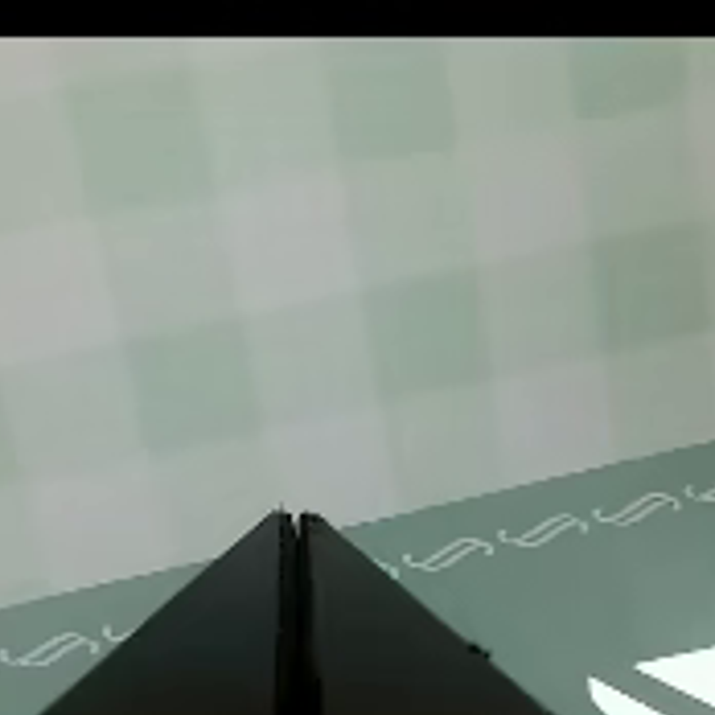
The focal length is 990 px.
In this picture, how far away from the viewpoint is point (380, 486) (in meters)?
0.34

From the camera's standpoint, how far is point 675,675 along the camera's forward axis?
372 mm

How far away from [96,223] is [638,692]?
25.9cm

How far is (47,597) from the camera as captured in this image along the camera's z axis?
321mm

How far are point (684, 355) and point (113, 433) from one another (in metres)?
0.20

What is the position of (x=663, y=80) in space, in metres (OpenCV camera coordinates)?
(0.101, -0.092, 0.335)

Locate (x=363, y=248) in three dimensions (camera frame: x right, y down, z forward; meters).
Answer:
(0.002, -0.035, 0.324)

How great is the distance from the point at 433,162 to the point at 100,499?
0.507 ft

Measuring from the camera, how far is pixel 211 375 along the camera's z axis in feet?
1.05

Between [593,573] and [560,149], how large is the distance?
150mm

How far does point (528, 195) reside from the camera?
1.089 feet

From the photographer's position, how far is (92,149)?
0.30 meters

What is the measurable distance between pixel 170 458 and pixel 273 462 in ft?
0.11

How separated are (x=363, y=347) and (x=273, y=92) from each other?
0.283 feet

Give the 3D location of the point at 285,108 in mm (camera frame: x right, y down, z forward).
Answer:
(-23, -78, 312)

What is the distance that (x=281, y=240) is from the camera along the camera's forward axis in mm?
318

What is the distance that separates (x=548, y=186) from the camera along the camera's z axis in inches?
13.10

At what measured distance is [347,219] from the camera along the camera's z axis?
0.32 metres
